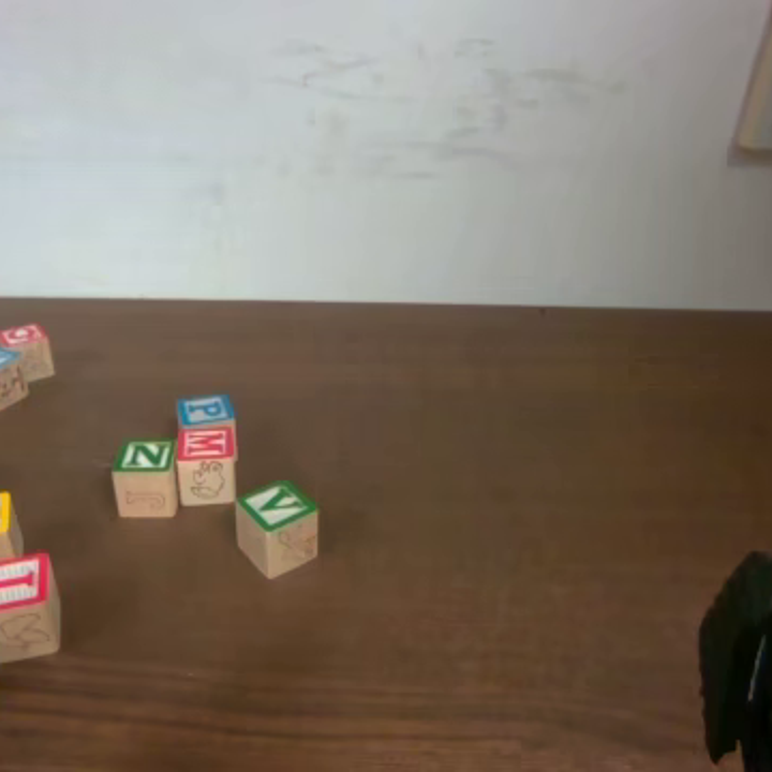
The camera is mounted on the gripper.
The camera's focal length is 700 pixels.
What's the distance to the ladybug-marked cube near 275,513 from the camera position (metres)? 0.329 metres
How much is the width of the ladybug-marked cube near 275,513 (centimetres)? 4.4 centimetres
